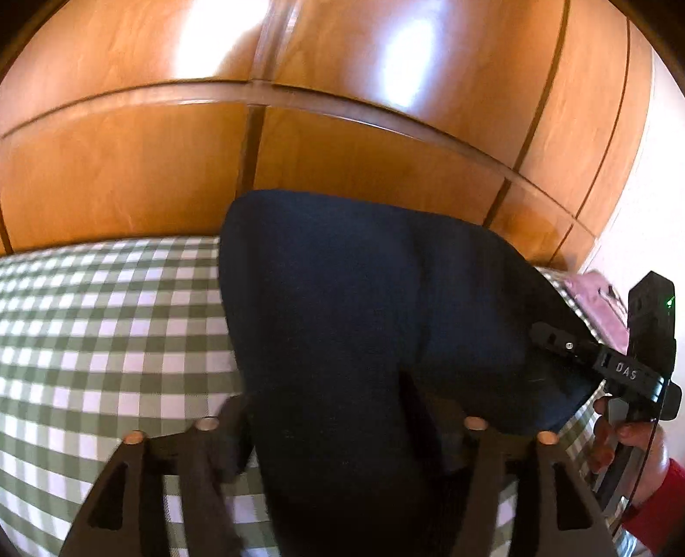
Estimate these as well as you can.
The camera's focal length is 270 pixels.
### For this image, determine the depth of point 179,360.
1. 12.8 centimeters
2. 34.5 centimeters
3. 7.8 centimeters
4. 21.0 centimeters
1

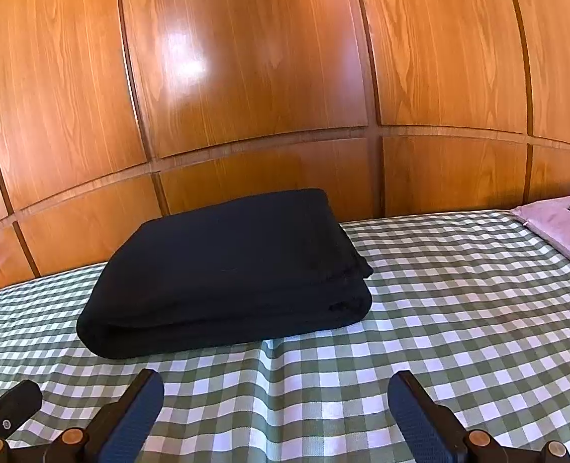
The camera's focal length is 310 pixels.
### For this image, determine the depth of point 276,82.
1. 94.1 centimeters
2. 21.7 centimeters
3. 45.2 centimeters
3

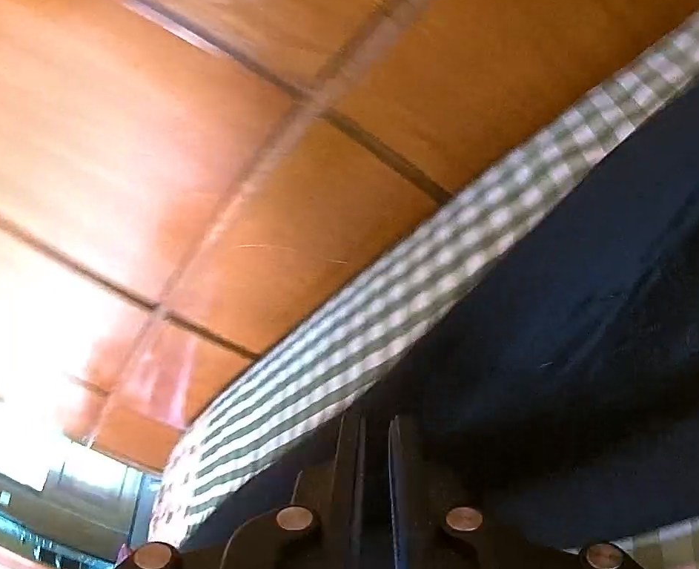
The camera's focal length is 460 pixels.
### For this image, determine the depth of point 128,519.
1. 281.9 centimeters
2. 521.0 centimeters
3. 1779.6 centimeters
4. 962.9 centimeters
1

